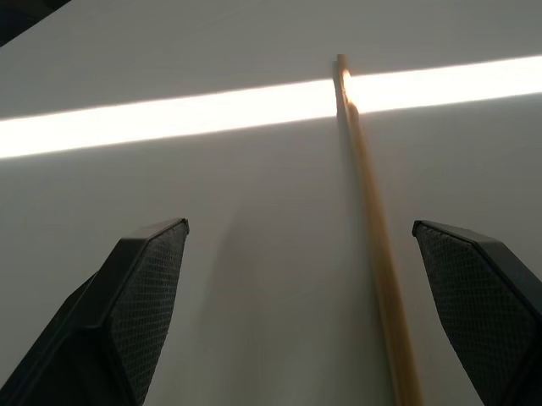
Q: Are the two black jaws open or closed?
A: The jaws are open, with a wide gap between them.
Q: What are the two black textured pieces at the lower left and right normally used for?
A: Gripping and holding objects
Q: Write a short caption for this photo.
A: A thin tan stick on a pale surface crossed by a bright band of light.
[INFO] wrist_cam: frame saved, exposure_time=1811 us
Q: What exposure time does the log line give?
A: 1811 us
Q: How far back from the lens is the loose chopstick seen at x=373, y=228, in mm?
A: 131
